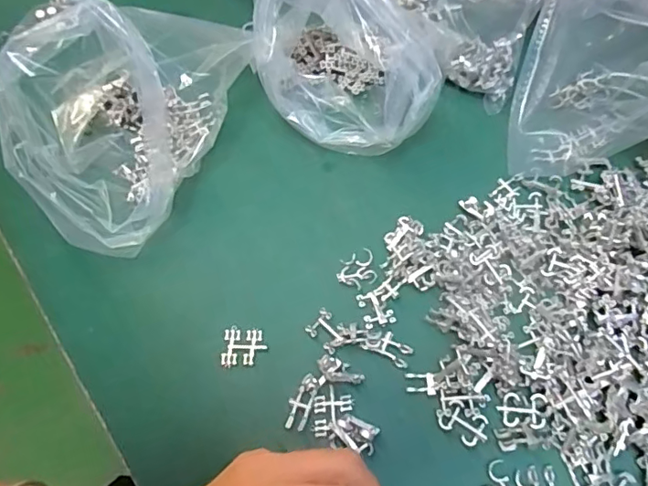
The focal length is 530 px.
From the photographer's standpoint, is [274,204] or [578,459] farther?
[274,204]

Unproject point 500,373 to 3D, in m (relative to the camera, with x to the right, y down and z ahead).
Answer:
(0.112, 0.082, 0.340)

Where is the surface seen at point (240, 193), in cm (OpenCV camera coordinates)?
(-6.8, -4.1, 43.8)

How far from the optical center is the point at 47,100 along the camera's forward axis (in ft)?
1.21

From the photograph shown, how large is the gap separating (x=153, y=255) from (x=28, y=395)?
0.89 m

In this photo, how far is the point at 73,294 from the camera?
0.41 meters

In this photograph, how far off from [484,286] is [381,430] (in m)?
0.12

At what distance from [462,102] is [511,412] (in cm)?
26.3

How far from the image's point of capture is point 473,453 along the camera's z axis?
13.15 inches

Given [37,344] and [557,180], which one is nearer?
[557,180]

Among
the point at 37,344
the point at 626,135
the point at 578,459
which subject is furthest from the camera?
the point at 37,344

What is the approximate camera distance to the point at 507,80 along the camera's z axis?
1.460ft

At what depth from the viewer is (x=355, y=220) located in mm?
413

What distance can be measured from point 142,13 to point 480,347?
334 millimetres

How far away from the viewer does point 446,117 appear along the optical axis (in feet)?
1.52

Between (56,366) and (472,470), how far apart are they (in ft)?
3.34

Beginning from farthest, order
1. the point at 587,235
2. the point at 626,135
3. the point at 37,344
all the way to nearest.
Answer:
the point at 37,344 → the point at 626,135 → the point at 587,235

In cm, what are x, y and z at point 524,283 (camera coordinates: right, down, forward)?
(14.3, 2.9, 37.9)

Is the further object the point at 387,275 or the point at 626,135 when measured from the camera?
the point at 626,135

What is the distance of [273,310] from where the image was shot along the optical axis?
387 millimetres

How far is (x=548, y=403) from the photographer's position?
335mm

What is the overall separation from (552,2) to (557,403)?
12.33 inches

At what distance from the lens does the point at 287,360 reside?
0.37 meters
